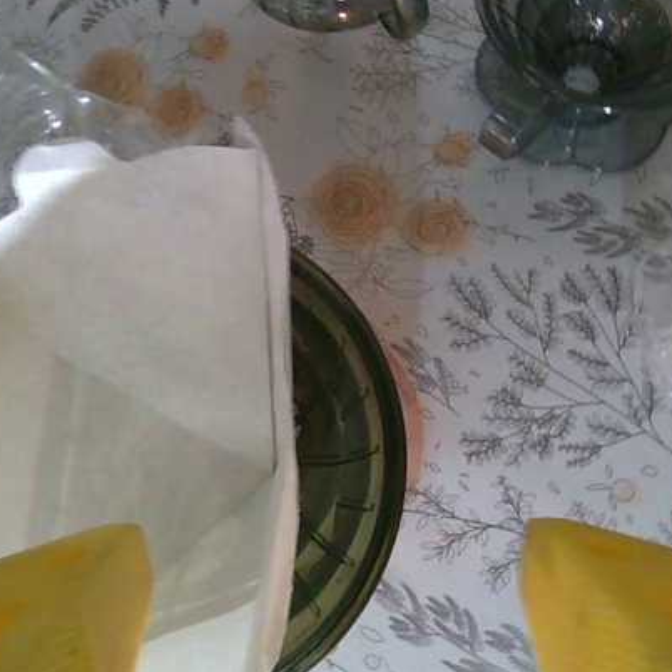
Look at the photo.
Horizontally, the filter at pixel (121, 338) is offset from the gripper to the left.
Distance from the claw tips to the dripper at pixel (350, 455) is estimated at 5 cm.
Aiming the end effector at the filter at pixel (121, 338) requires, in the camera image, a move up.
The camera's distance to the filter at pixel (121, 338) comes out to 12 cm.
